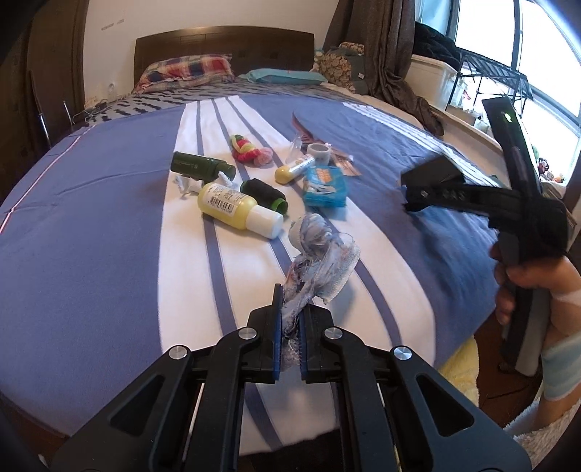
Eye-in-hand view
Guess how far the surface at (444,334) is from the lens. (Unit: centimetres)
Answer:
~15.0 cm
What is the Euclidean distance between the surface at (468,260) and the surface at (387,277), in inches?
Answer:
~5.1 in
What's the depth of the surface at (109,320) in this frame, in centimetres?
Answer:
~11.6 cm
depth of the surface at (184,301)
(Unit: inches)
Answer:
~5.5 in
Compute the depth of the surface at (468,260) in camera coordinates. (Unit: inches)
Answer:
~7.8 in
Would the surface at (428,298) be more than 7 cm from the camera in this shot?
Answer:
Yes
